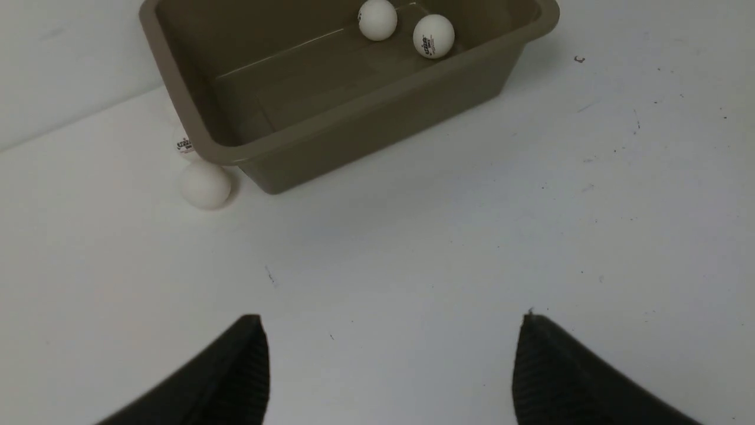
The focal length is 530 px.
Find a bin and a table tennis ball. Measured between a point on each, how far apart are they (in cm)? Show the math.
Bin: pixel (377, 130), depth ≈ 43.9 cm
Table tennis ball: pixel (204, 184), depth ≈ 43.9 cm
Offset in the image plane ≈ 14.9 cm
Depth offset = 43.9 - 43.9 = 0.0 cm
Total distance = √(offset in the image plane² + depth offset²) = √(14.9² + 0.0²) = 14.9 cm
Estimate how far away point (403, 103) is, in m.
0.42
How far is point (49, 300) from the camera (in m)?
0.42
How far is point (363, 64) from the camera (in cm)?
54.0
